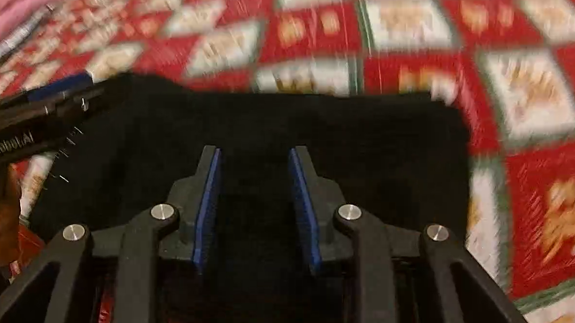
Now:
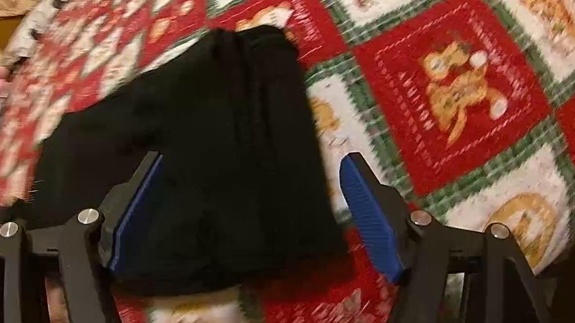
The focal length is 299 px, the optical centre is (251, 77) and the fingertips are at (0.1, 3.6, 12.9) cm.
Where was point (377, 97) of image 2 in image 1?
[512, 207]
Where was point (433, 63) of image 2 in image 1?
[555, 193]
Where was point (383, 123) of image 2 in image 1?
[510, 232]
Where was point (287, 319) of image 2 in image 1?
out of view
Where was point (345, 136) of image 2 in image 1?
[481, 233]
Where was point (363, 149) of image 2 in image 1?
[489, 250]
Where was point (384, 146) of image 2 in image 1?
[505, 251]
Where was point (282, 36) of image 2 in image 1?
[459, 119]
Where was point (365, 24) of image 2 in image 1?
[519, 136]
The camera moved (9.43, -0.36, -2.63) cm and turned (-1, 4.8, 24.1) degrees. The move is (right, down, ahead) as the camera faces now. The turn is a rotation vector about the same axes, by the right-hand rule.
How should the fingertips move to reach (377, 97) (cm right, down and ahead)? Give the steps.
In image 1: (512, 207)
Lens distortion: too large to triangulate
Depth: about 15.2 cm
Right of the camera: about 6.8 cm
Down from the camera: about 1.0 cm
From the fingertips = (right, down, depth) - fingertips = (6.8, 1.0, 15.2) - (0.1, 3.6, 12.9) = (6.7, -2.6, 2.3) cm
Would the fingertips close on that exact spot? no
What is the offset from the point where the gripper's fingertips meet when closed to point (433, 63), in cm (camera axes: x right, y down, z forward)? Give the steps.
In image 1: (555, 193)
Lens distortion: too large to triangulate
Depth: about 14.2 cm
Right of the camera: about 10.0 cm
Down from the camera: about -0.8 cm
From the fingertips = (right, down, depth) - fingertips = (10.0, -0.8, 14.2) - (0.1, 3.6, 12.9) = (9.9, -4.4, 1.3) cm
Would the fingertips close on that exact spot? no
